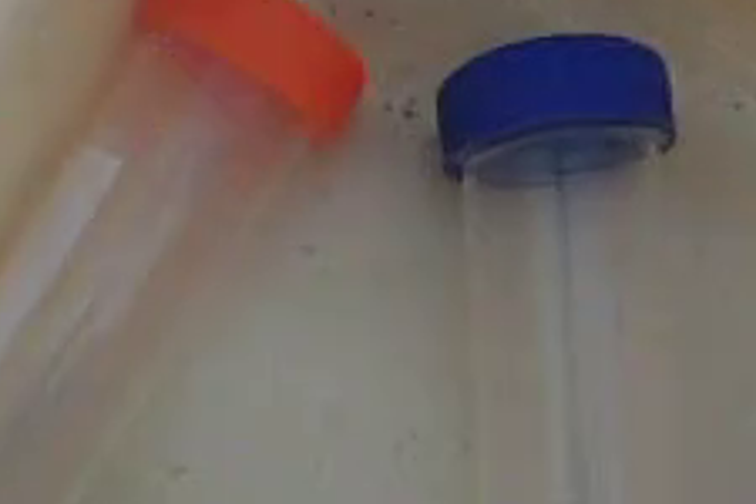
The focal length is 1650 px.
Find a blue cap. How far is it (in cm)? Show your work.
Position in the image: (589, 95)
Endpoints: (437, 120), (671, 94)
Span in pixels = sqrt((671 - 437)**2 + (120 - 94)**2) = 235 px
True span ~ 3.4 cm
Distance = focal length * true span / span in pixels = 1650 * 3.4 / 235 = 23.9 cm
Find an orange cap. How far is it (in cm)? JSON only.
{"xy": [210, 5], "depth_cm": 23.7}
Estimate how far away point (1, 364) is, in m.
0.247
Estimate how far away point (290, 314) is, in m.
0.253
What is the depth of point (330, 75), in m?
0.241
